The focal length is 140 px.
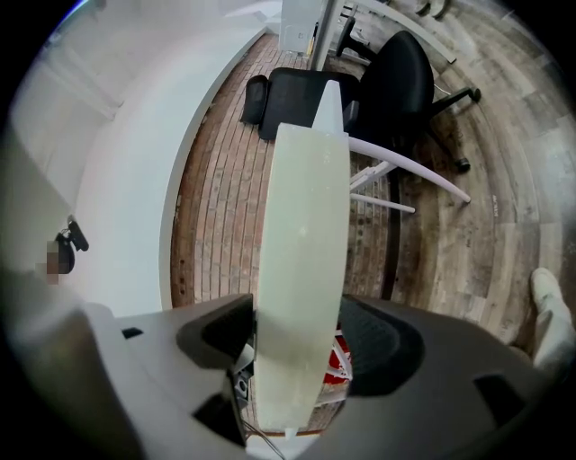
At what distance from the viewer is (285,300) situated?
0.245ft

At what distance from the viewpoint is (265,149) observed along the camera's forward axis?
29.35 inches

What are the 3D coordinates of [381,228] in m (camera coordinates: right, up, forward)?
(0.550, 0.007, 0.751)

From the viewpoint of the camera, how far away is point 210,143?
2.347 feet

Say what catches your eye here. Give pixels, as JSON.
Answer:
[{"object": "black office chair", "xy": [396, 82]}, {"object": "folder", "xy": [306, 225]}]

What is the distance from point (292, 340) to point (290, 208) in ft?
0.276

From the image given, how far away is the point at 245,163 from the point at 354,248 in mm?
803

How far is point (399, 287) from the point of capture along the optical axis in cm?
64.9

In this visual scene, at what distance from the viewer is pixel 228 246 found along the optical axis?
704mm

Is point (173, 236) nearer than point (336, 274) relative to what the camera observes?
No

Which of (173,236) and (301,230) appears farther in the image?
(173,236)

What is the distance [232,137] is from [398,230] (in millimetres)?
1210

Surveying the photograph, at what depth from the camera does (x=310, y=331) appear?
7.4 centimetres

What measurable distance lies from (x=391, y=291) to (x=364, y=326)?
0.960 m

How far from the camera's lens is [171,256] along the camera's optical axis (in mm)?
665

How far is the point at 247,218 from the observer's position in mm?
720

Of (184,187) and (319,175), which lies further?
(184,187)

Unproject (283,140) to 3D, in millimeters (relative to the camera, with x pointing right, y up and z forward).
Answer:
(-6, 61, 82)
